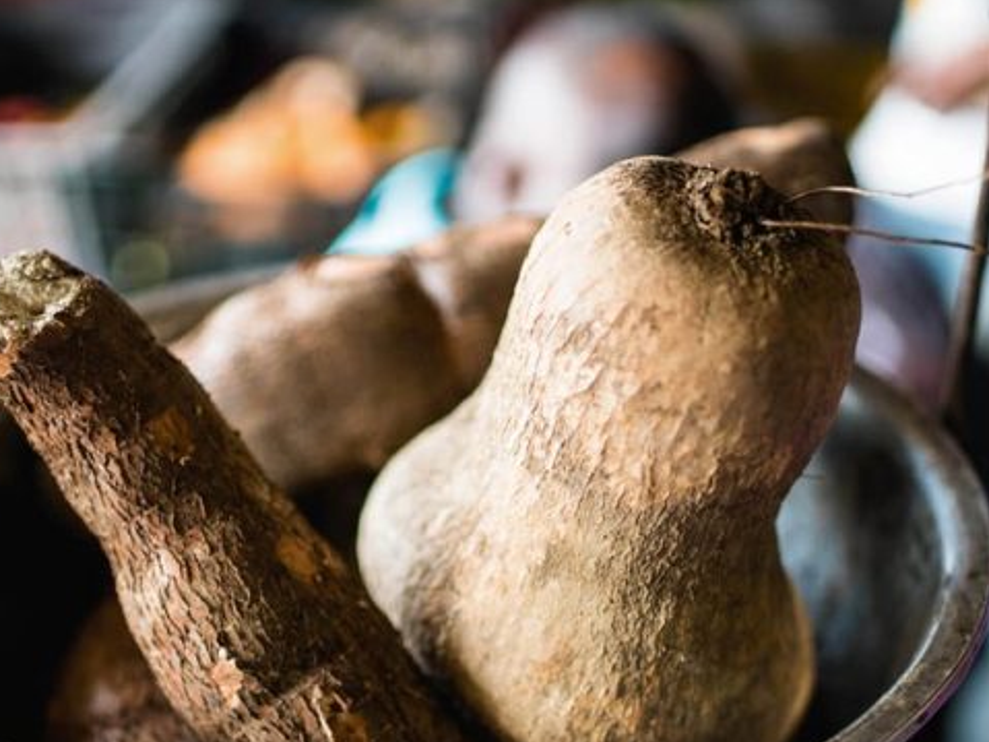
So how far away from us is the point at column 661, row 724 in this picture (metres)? 0.572
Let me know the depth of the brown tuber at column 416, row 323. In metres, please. 0.693
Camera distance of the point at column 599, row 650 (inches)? 22.1
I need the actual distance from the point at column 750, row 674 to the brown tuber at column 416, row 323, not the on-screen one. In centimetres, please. 18.1
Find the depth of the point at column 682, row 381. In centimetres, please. 50.3
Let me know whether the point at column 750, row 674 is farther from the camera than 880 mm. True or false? False
